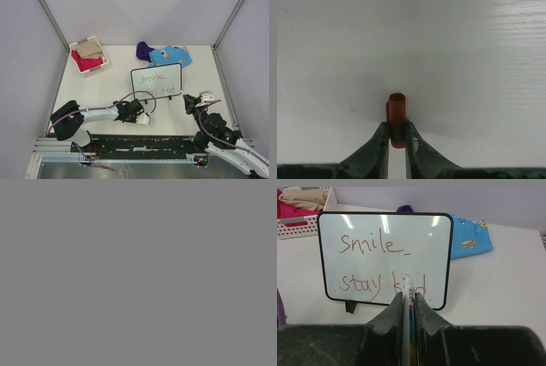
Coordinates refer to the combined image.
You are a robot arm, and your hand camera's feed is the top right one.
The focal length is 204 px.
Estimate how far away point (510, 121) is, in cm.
12.2
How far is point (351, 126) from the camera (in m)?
0.164
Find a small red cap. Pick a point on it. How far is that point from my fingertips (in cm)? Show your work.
Where the fingertips would meet: at (397, 125), depth ≈ 14.9 cm
Small red cap: at (396, 108), depth ≈ 13.1 cm
Forward = object depth − fingertip depth = 13.1 − 14.9 = -1.8 cm
Right of the fingertips ≈ 0.0 cm
Down from the fingertips ≈ -1.3 cm
Straight-line distance = √(forward² + right² + down²) = √((-1.8)² + 0.0² + (-1.3)²) = 2.2 cm
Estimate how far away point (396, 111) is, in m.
0.132
